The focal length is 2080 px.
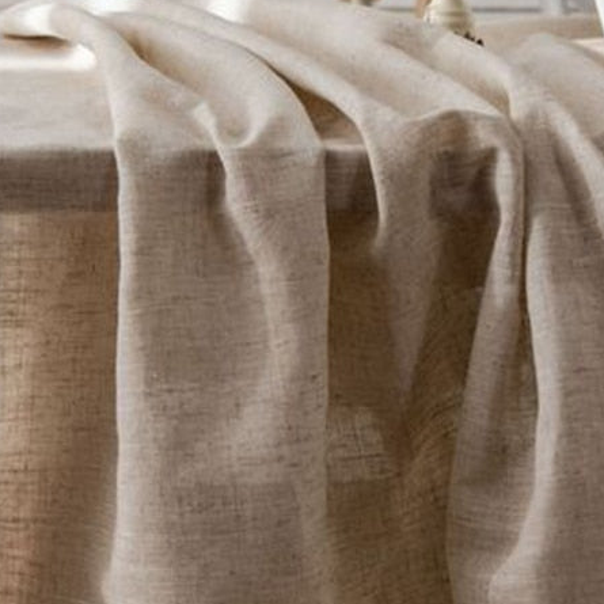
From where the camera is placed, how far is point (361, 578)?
55.8 inches

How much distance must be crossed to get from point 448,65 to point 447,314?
0.19m

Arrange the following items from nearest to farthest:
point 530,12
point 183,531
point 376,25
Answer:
point 183,531 → point 376,25 → point 530,12

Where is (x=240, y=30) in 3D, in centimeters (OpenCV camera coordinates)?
(-5, -20, 155)

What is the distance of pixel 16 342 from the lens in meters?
1.32

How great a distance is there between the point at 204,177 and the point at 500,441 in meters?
0.26

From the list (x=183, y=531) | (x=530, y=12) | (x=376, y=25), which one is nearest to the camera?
(x=183, y=531)

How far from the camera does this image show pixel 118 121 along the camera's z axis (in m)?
1.29

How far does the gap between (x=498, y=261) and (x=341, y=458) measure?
0.62 feet

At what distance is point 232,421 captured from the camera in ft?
4.22

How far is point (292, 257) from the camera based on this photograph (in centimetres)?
127

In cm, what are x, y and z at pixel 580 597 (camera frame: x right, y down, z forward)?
(18, 19, 132)

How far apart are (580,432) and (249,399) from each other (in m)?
0.21

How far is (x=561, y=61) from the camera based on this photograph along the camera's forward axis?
4.90 feet

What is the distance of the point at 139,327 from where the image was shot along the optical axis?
1.27 m

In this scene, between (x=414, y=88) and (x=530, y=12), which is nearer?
(x=414, y=88)

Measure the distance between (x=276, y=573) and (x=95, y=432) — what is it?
0.16 meters

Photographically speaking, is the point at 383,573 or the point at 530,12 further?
the point at 530,12

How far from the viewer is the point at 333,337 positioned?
4.60 feet

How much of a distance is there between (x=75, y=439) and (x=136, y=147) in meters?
0.20

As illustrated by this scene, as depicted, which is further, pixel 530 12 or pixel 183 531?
pixel 530 12

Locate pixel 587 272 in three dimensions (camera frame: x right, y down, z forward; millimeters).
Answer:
(180, -19, 1323)

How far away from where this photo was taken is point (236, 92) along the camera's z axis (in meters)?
1.39
